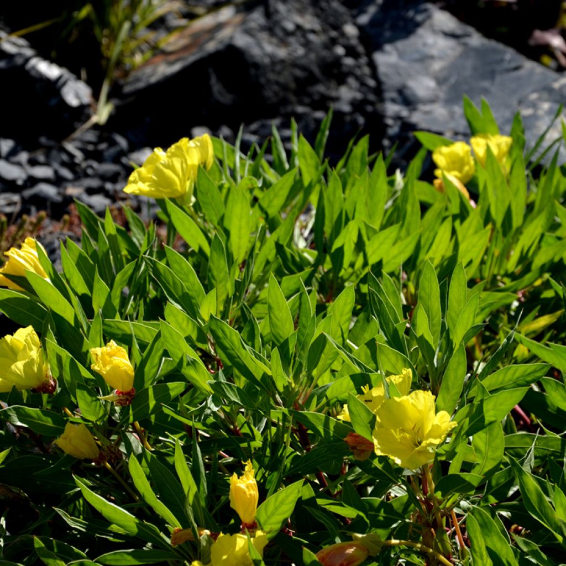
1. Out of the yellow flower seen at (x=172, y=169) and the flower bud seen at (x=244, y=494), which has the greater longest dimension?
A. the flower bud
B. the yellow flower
B
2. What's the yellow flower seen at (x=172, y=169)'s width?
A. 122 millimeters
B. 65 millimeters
B
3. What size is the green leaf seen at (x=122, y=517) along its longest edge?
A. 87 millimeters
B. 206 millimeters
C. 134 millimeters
A
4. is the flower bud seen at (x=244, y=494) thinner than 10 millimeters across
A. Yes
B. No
B
